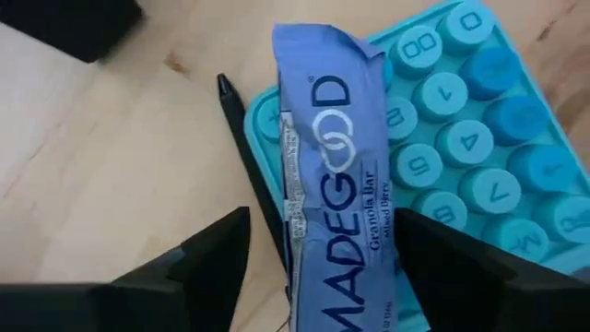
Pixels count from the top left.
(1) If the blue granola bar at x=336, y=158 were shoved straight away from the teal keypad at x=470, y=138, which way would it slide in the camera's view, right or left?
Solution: Left
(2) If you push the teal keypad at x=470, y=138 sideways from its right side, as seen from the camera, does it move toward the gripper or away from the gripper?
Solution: Toward the gripper
